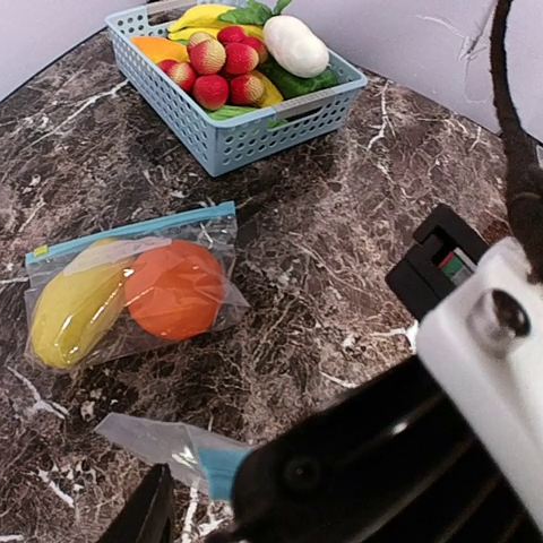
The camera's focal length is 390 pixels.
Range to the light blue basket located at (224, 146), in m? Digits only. 0.356
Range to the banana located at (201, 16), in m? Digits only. 0.469
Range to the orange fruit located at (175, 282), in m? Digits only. 0.259
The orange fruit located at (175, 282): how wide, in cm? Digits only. 7.2
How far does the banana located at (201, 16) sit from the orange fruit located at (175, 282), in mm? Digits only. 426
